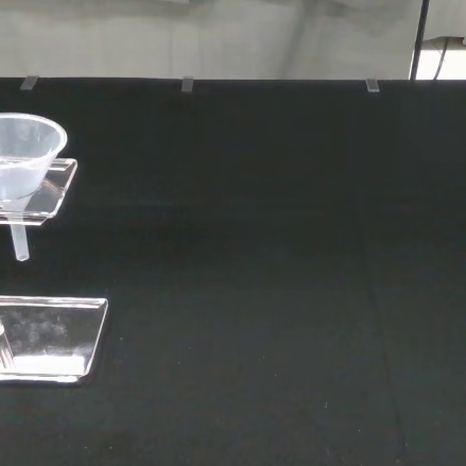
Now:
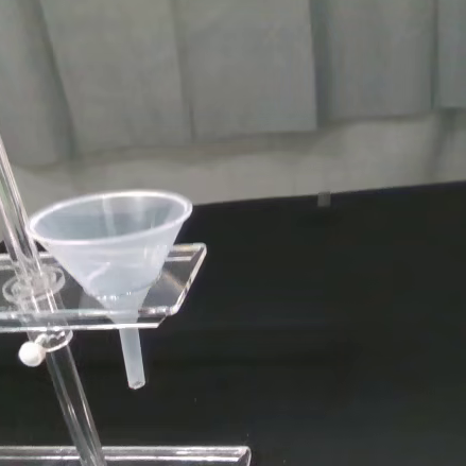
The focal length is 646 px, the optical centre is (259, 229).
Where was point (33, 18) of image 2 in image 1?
out of view
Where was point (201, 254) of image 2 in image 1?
[73, 167]
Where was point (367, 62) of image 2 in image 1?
out of view
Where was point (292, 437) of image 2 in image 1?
[141, 290]
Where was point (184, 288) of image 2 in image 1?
[60, 195]
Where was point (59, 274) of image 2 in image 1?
out of view
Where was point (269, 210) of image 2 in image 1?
[137, 90]
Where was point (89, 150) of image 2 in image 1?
out of view
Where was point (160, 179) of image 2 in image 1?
[34, 33]
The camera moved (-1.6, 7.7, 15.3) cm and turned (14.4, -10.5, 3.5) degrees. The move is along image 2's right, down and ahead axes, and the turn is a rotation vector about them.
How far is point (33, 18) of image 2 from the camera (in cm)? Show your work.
Same point in image 1: out of view, so can't triangulate
Estimated depth ≈ 120.6 cm
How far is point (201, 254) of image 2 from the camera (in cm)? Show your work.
Same point in image 1: (73, 167)
Lens distortion: small
Without the rotation = (73, 167) rotated by (-14.4, 10.5, -3.5) degrees = (197, 338)
Shift in y = 338 - 254 = 84 px
Pixels from centre = 338 - 229 = 109 px
Depth = (focal length * move down - pixels from centre * move ahead) / shift = (646 * 7.7 - 109 * 15.3) / 84 = (4974.2 - 1667.7) / 84 = 3306.5 / 84 = 39.4 cm
